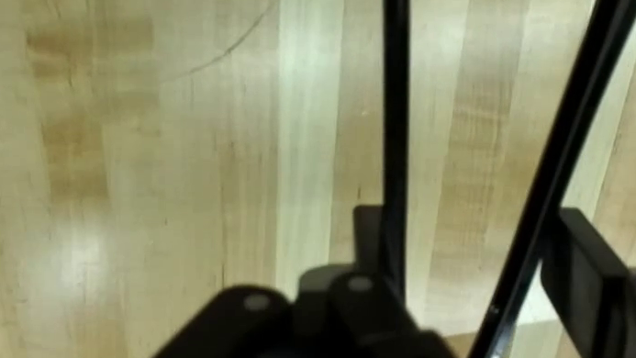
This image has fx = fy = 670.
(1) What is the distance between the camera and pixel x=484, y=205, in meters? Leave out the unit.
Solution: 0.323
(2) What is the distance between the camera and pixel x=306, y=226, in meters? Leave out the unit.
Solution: 0.328
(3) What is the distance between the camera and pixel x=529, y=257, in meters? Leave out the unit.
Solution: 0.167
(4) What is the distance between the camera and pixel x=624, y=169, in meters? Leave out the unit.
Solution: 0.314
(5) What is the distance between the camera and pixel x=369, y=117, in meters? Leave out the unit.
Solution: 0.301
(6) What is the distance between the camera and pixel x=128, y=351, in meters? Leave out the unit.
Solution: 0.364
